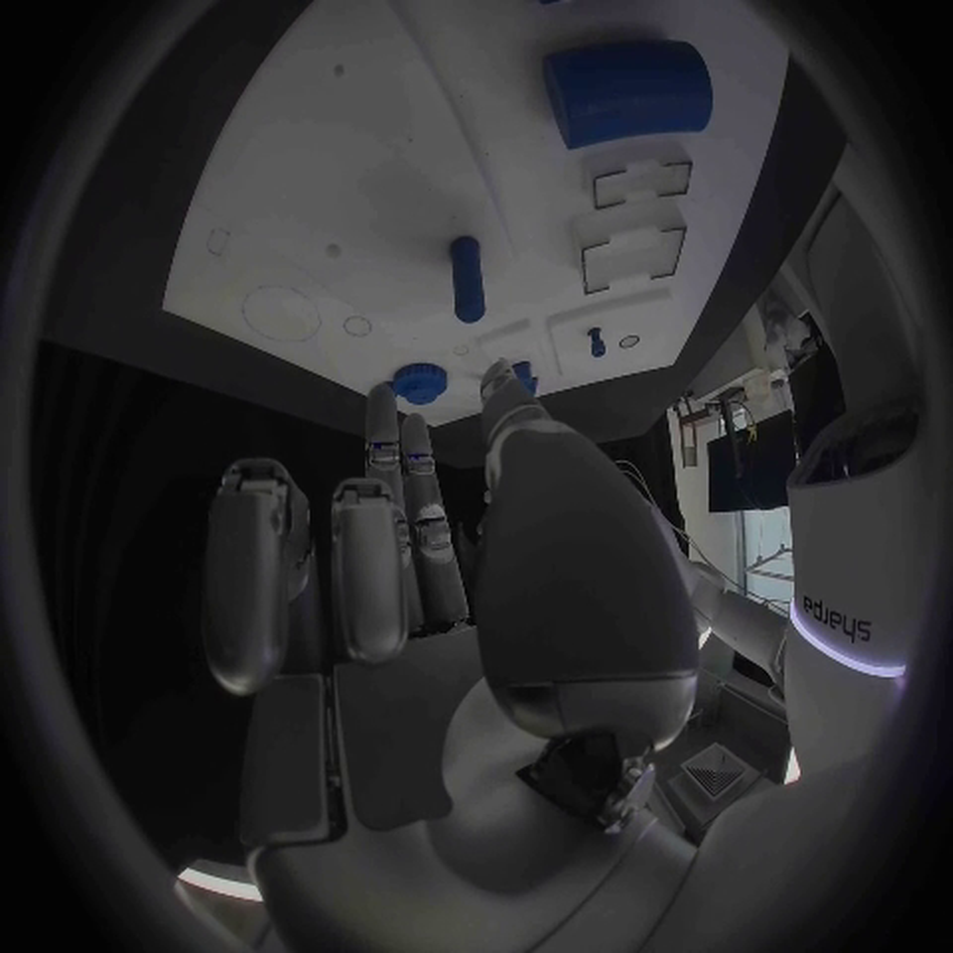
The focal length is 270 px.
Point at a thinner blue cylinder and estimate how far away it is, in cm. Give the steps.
Location: (465, 253)
Endpoints: (465, 236), (471, 322)
Apparent span = √((471 - 465)² + (322 - 236)²) = 86 px
Physical span ≈ 4.3 cm
Distance = focal length × physical span / apparent span = 270 × 4.3 / 86 = 13.5 cm
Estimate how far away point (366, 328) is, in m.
0.199
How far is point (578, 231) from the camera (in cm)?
12.7
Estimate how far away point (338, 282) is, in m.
0.140
